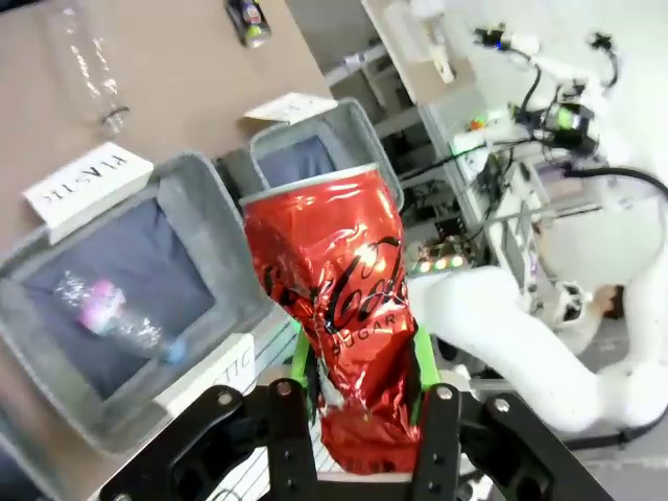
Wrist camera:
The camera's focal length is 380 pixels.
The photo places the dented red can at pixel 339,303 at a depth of 118 millimetres.
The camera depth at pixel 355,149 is 692 millimetres.
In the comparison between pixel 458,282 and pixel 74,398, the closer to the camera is pixel 74,398.
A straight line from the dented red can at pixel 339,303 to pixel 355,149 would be 614 millimetres long.
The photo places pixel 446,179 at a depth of 1641 millimetres.
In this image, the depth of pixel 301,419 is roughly 97 millimetres.
